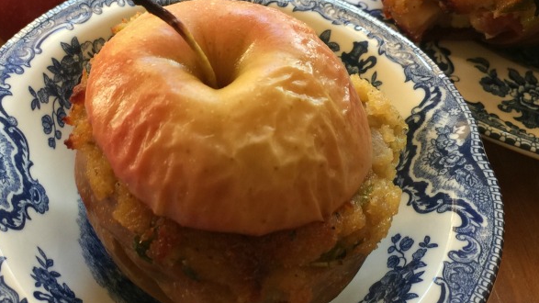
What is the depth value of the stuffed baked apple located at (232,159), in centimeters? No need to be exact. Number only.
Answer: 28
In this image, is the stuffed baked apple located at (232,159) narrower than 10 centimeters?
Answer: Yes
